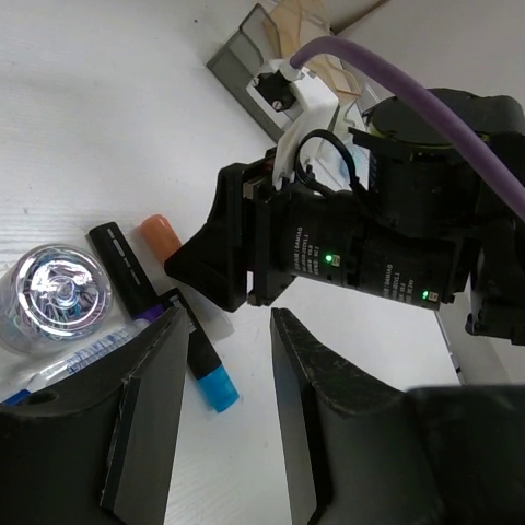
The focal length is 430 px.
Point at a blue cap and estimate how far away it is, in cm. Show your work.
Position in the image: (221, 393)
Edge pixels: (210, 373), (228, 406)
Size in pixels = sqrt((228 - 210)**2 + (406 - 373)**2) = 38 px
Real size ~ 3.0 cm
Depth = focal length * real size / size in pixels = 430 * 3.0 / 38 = 33.9 cm
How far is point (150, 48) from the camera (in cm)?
43.5
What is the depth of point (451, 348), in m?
0.773
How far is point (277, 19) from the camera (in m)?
0.609
